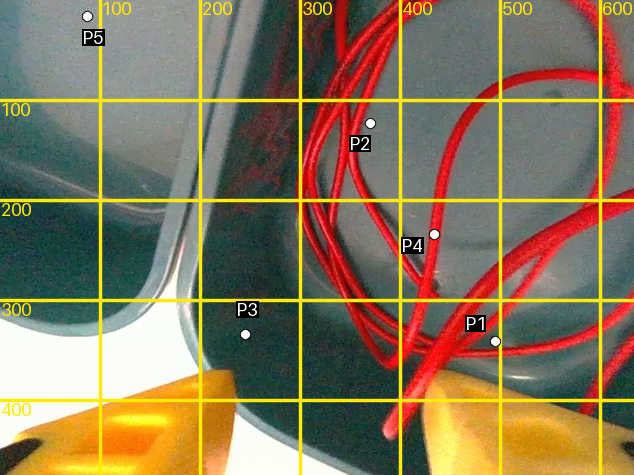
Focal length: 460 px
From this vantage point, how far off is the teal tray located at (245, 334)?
roughly 15.6 cm
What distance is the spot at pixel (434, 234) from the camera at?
roughly 15.8 cm
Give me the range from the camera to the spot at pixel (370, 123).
roughly 15.7 cm
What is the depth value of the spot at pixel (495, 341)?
roughly 18.2 cm
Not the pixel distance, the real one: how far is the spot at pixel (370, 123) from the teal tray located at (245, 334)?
roughly 8.4 cm
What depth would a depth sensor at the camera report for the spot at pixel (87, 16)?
roughly 16.2 cm
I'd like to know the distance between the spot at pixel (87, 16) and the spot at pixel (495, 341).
roughly 19.8 cm
